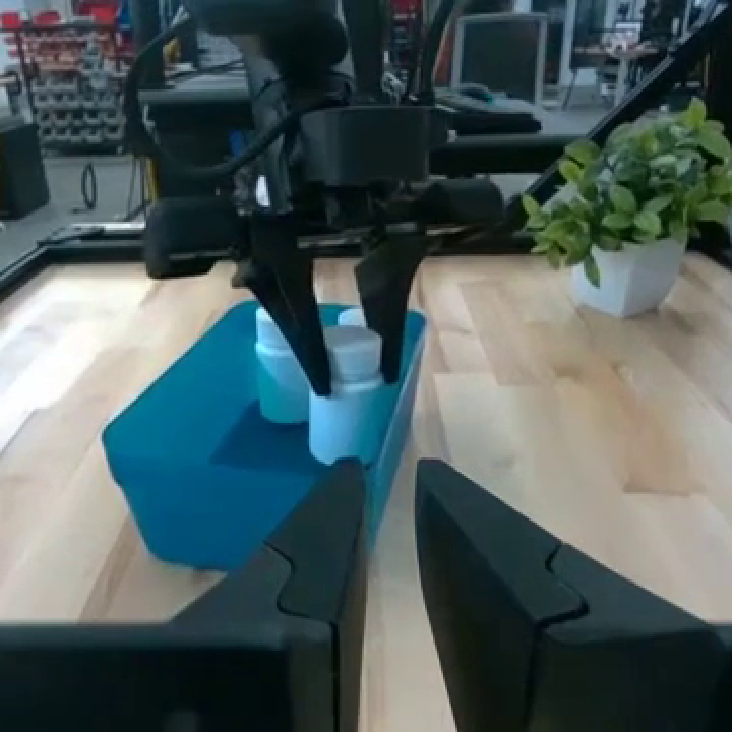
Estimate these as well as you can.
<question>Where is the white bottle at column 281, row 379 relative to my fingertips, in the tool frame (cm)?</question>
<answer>left: 4.1 / down: 8.4 / forward: 27.7</answer>
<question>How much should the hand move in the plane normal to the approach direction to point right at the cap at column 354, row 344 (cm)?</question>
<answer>right: 0.1 / down: 4.4</answer>
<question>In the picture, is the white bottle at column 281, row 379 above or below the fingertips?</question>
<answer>above</answer>
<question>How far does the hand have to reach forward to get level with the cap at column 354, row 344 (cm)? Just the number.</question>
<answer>21.9</answer>
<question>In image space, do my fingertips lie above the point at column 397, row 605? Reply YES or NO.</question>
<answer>YES</answer>
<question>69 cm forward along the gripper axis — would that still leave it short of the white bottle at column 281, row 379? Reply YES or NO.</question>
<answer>NO</answer>
